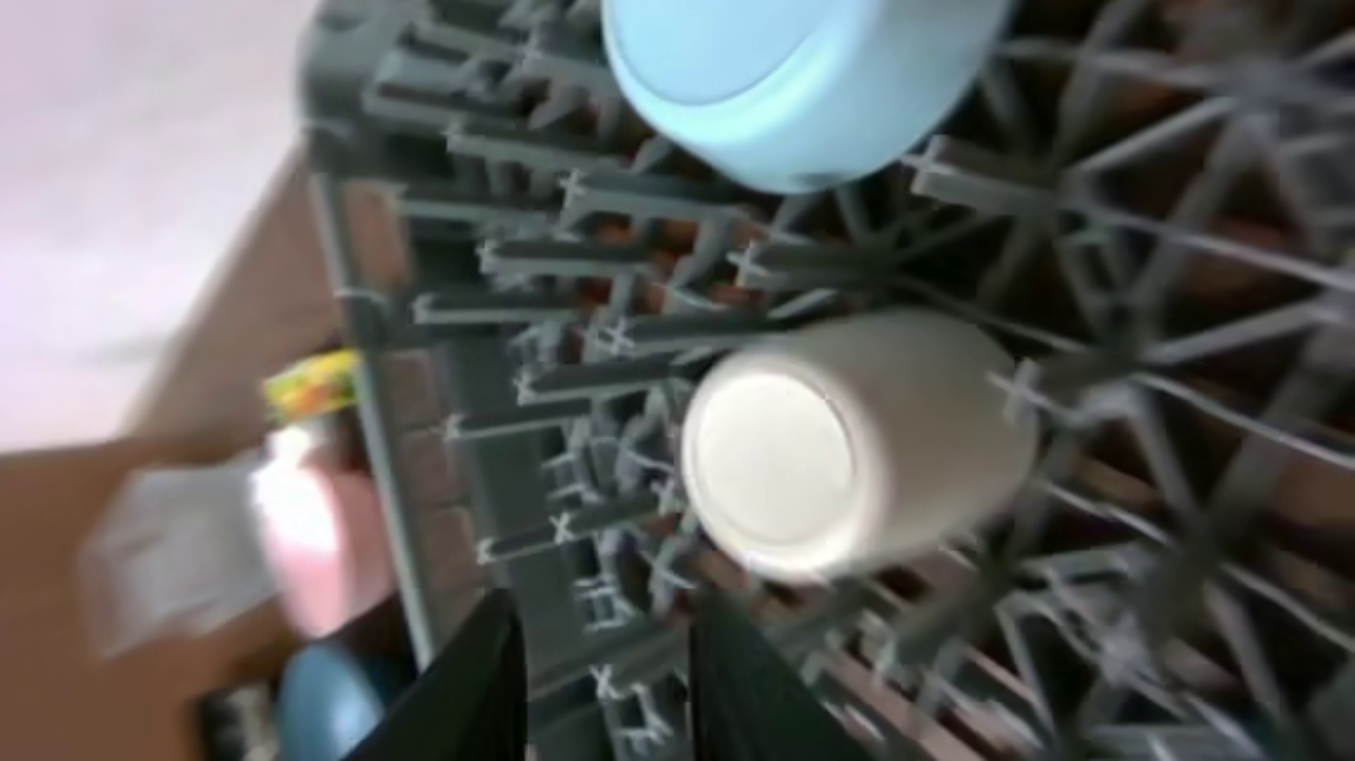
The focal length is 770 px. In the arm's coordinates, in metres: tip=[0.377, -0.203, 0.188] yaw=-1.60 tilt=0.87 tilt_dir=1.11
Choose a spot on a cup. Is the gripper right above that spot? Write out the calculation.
Cup: at (847, 443)
Going straight down, the gripper lands at: (1044, 454)
Gap right in the image ≈ -0.020 m
Gap up in the image ≈ 0.010 m
Image right, in the arm's axes = (cos(yaw), sin(yaw)) = (cos(-1.60), sin(-1.60)) = (-0.029, -1.000)
Image up, in the arm's axes = (-sin(yaw), cos(yaw)) = (1.000, -0.029)
Move = gap right * image right + gap up * image up = -0.020 * (-0.029, -1.000) + 0.010 * (1.000, -0.029) = (0.011, 0.020) m
New position = tip + move = (0.377, -0.203) + (0.011, 0.020) = (0.388, -0.183) m
Distance to move = sqrt(0.011^2 + 0.020^2) = 0.023 m
Lined up (within 0.02 m)? 0.023 >= 0.02, so no
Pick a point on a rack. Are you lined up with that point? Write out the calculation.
Rack: at (455, 254)
Going straight down, the gripper lands at: (1044, 454)
Gap right in the image ≈ -0.291 m
Gap up in the image ≈ 0.063 m
Image right, in the arm's axes = (cos(yaw), sin(yaw)) = (cos(-1.60), sin(-1.60)) = (-0.029, -1.000)
Image up, in the arm's axes = (-sin(yaw), cos(yaw)) = (1.000, -0.029)
Move = gap right * image right + gap up * image up = -0.291 * (-0.029, -1.000) + 0.063 * (1.000, -0.029) = (0.071, 0.289) m
New position = tip + move = (0.377, -0.203) + (0.071, 0.289) = (0.448, 0.086) m
Distance to move = sqrt(0.071^2 + 0.289^2) = 0.298 m
Lined up (within 0.02 m)? 0.298 >= 0.02, so no
